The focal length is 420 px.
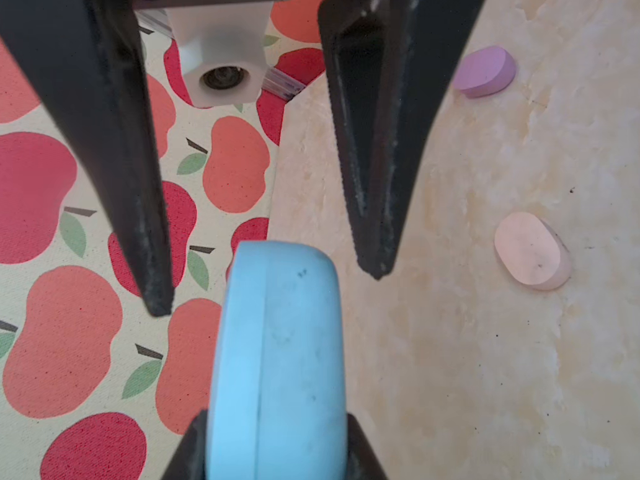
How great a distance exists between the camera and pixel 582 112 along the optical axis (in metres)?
0.362

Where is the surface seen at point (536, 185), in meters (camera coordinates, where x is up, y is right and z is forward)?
(0.047, 0.183, 0.378)

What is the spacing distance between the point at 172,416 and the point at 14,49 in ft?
2.140

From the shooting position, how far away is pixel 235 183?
77.1cm

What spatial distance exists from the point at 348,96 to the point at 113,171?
5.7 cm

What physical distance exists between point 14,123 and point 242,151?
0.382 metres

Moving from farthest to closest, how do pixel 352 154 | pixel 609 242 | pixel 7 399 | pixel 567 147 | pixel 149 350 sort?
pixel 149 350 > pixel 7 399 > pixel 567 147 > pixel 609 242 > pixel 352 154

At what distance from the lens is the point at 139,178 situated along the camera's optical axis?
0.262 ft

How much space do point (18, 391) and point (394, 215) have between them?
619 millimetres

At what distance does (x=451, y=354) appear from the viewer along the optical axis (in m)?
0.402

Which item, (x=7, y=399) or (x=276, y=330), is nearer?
(x=276, y=330)

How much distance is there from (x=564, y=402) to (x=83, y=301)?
1.892 ft

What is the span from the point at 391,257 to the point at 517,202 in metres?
0.333

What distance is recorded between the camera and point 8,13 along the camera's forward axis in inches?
2.22

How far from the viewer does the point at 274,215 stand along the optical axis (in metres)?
0.746

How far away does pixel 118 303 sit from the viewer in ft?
2.009

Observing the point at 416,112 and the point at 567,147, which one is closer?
the point at 416,112

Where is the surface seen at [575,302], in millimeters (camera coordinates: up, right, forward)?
(-40, 183, 333)

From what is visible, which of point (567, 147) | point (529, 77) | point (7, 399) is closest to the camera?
point (567, 147)

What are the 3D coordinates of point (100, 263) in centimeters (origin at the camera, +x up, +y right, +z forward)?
(-3.3, -33.5, 60.6)

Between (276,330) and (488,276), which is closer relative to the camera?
(276,330)

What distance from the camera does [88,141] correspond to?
72 millimetres

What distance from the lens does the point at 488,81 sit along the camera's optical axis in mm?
418
